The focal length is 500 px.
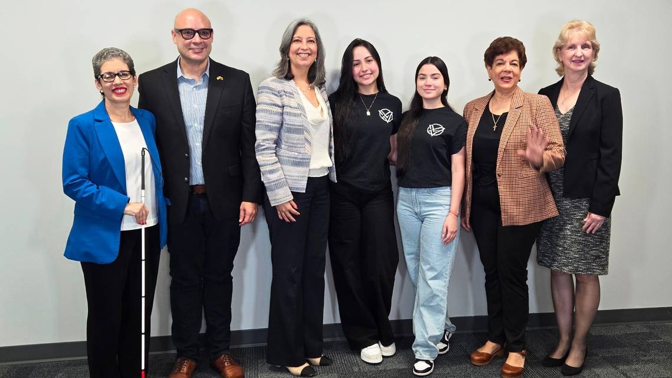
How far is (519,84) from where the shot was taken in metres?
2.96

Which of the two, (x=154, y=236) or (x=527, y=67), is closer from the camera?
(x=154, y=236)

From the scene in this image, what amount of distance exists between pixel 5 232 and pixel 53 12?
1.16 meters

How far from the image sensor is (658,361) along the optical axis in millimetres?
2676

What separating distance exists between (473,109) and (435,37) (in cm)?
58

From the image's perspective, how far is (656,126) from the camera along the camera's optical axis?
3.10m

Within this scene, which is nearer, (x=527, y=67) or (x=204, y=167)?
(x=204, y=167)

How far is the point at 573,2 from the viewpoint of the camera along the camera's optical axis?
9.72ft

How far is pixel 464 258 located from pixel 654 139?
4.56 feet

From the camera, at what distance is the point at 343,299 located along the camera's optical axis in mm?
2686

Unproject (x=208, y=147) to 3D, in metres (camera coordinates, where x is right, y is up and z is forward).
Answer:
(-0.58, 0.19, 2.28)

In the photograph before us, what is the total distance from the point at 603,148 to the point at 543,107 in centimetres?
36

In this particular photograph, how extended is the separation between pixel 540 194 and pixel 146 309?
188cm

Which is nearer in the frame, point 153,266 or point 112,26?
point 153,266

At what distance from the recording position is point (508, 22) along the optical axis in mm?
2928

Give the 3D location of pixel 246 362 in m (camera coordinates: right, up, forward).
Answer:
(-0.48, -0.93, 2.69)

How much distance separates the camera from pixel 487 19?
2910mm

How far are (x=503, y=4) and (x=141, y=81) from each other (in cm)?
204

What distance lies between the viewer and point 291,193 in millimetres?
2350

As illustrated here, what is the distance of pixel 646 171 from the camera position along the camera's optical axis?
3.12 meters

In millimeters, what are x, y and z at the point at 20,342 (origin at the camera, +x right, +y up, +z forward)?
(-1703, -831, 2717)
